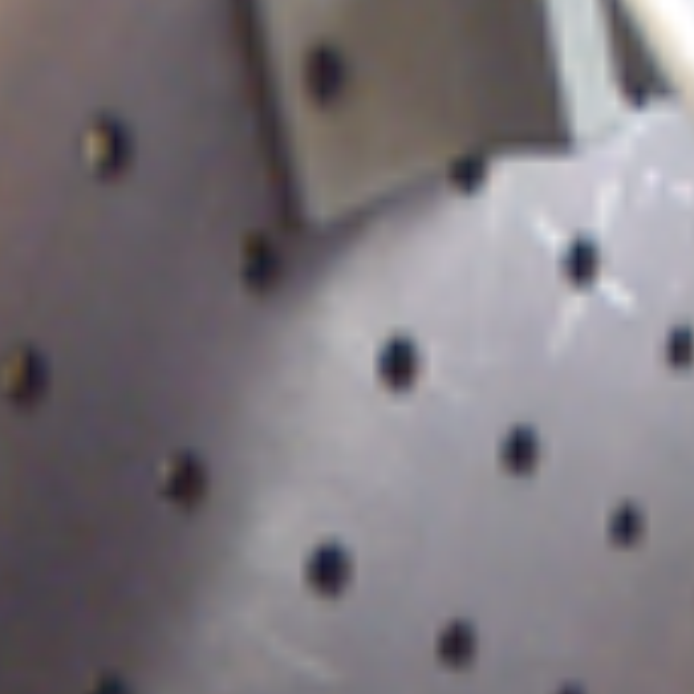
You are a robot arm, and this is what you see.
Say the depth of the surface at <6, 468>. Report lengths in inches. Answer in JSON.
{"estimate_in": 6.3}
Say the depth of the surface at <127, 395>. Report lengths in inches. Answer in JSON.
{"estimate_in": 6.6}
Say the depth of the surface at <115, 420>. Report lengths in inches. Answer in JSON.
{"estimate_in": 6.6}
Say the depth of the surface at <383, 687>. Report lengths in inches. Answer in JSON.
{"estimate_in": 7.5}
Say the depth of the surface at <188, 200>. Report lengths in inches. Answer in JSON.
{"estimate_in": 6.7}
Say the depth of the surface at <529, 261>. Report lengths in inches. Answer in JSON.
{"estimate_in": 7.7}
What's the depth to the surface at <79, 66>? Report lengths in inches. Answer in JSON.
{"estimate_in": 6.3}
